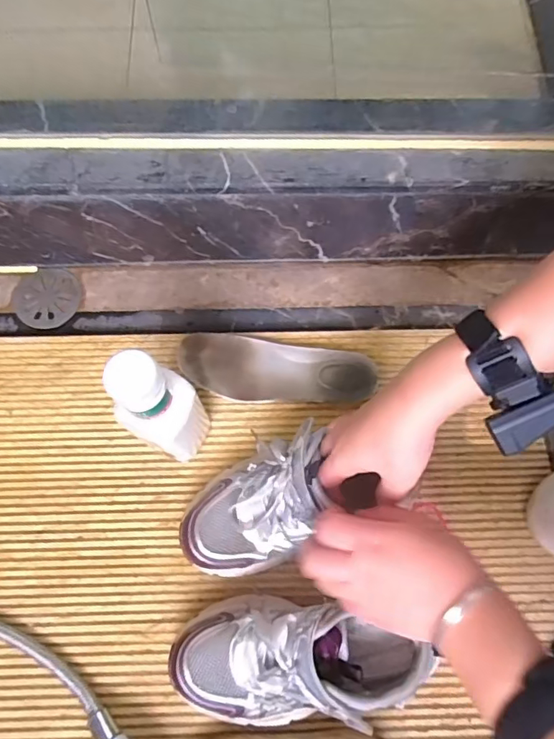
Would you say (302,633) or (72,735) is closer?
(302,633)

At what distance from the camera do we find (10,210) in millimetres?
499

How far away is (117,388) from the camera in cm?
35.2

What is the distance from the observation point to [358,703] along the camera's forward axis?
394 mm

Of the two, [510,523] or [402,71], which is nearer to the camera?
[510,523]

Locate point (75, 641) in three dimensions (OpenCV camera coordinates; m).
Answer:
(-0.194, 0.261, 0.477)

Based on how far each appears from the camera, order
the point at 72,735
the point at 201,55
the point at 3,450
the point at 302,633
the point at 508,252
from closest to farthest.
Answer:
the point at 302,633 < the point at 72,735 < the point at 3,450 < the point at 508,252 < the point at 201,55

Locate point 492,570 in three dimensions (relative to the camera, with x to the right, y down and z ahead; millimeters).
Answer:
(221, 206, 508)

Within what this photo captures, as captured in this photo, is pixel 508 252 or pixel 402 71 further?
pixel 402 71

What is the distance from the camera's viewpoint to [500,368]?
0.320 meters

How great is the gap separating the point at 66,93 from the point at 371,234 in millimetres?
508

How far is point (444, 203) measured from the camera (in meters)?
0.510

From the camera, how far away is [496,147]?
0.493 m

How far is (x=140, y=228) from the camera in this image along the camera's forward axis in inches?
21.11

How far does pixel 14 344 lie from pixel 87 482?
7.09 inches

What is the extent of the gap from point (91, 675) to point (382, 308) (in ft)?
1.620

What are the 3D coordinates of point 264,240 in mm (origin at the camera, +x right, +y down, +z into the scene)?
(-14, -147, 565)

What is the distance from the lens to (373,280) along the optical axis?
0.618 meters

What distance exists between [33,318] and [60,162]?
19.9 centimetres

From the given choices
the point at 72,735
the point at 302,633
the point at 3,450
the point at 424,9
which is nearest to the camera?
the point at 302,633

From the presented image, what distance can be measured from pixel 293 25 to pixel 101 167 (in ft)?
1.422

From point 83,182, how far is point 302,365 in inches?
11.24

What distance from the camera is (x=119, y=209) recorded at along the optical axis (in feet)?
1.643
